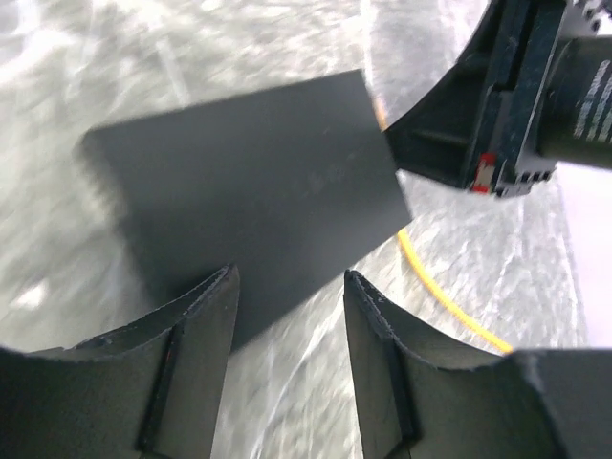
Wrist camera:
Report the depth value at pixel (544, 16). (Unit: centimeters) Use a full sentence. From where the picture was taken, pixel (544, 16) is about 15 centimetres away.
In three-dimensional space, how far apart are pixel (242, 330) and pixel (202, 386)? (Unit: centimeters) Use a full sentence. The segment joining pixel (242, 330) and pixel (202, 386) has a length of 6 centimetres.
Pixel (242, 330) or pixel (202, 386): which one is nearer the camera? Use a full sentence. For pixel (242, 330) versus pixel (202, 386), closer to the camera is pixel (202, 386).
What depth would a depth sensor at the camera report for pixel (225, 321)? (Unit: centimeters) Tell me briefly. The picture puts pixel (225, 321) at a depth of 13 centimetres.
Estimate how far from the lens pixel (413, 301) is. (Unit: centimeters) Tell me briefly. The camera sees pixel (413, 301) at a depth of 27 centimetres.
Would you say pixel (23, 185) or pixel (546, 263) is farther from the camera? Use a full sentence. Of the pair pixel (23, 185) and pixel (546, 263), the one farther out is pixel (546, 263).
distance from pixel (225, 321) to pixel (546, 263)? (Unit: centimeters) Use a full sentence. Measured point to point, pixel (225, 321) and pixel (546, 263) are 46 centimetres apart.
